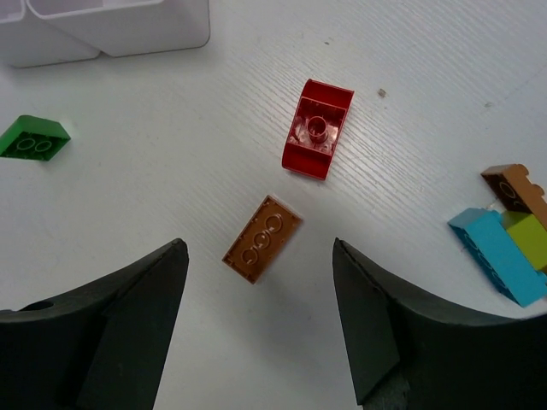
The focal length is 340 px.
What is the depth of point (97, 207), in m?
0.29
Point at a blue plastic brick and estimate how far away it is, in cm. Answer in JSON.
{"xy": [477, 226], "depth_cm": 21.3}
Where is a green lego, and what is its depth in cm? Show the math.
Location: (37, 138)
Endpoints: (33, 159), (37, 117)
Span in pixels = √((37 - 33)² + (159 - 117)²) = 42 px
True span ≈ 3.6 cm
Distance from the camera = focal length × true span / span in pixels = 340 × 3.6 / 42 = 29.1 cm
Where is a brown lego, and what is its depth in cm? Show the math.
Location: (272, 224)
Endpoints: (238, 271), (285, 208)
Span in pixels = √((285 - 238)² + (271 - 208)²) = 79 px
True span ≈ 6.3 cm
Distance from the camera = focal length × true span / span in pixels = 340 × 6.3 / 79 = 27.1 cm
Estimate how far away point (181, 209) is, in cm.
27.9
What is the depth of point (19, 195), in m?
0.30
